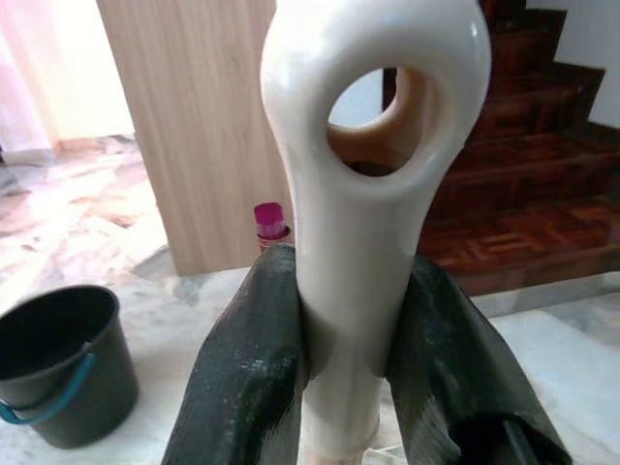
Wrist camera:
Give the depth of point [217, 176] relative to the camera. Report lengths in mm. Its depth is about 1229 mm.
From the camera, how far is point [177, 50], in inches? 41.1 in from the camera.
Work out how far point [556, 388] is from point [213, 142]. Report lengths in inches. About 43.2 in apart.
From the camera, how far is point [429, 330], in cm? About 6.4 cm.
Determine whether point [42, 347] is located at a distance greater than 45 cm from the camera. Yes
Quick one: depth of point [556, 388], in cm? The camera is 90.7 cm from point [556, 388].
